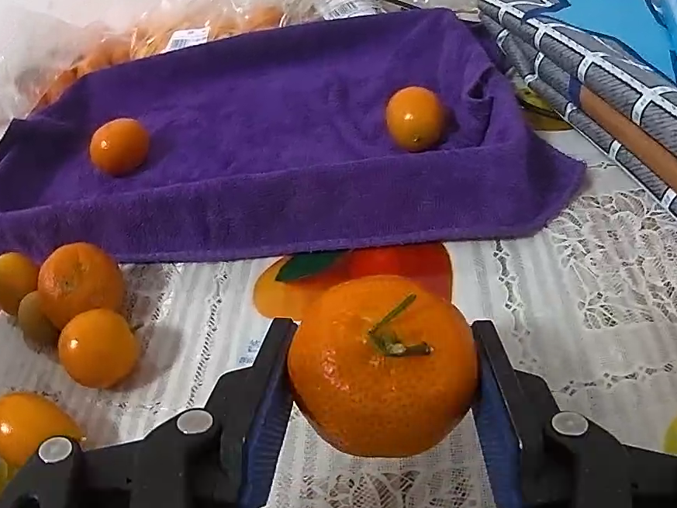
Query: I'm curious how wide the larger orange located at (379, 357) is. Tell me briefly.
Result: Maybe 40 millimetres.
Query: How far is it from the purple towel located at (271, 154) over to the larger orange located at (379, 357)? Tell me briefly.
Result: Best guess: 197 millimetres.
